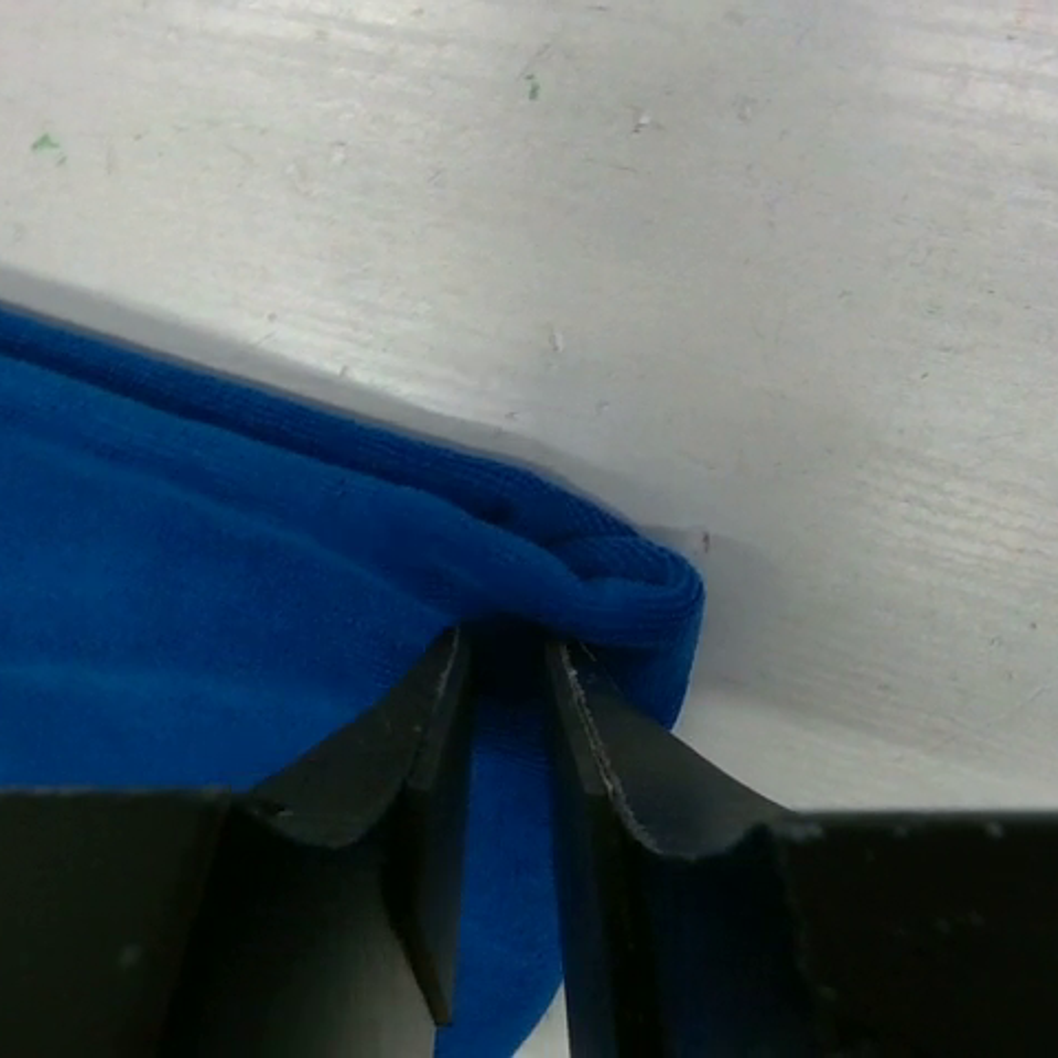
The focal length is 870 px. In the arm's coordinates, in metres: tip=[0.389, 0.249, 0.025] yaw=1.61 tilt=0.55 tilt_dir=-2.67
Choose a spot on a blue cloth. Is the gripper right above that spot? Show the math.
Blue cloth: at (91, 563)
Spot straight below the gripper: (509, 640)
Gap right in the picture: about -0.085 m
Gap up in the picture: about 0.005 m
Picture right, in the arm's axes = (cos(yaw), sin(yaw)) = (cos(1.61), sin(1.61)) = (-0.039, 0.999)
Picture up, in the arm's axes = (-sin(yaw), cos(yaw)) = (-0.999, -0.039)
Move = gap right * picture right + gap up * picture up = -0.085 * (-0.039, 0.999) + 0.005 * (-0.999, -0.039) = (-0.002, -0.085) m
Goal = tip + move = (0.389, 0.249) + (-0.002, -0.085) = (0.387, 0.164) m
Distance to move = sqrt((-0.002)^2 + (-0.085)^2) = 0.085 m
Lined up (within 0.02 m)? 0.085 >= 0.02, so no
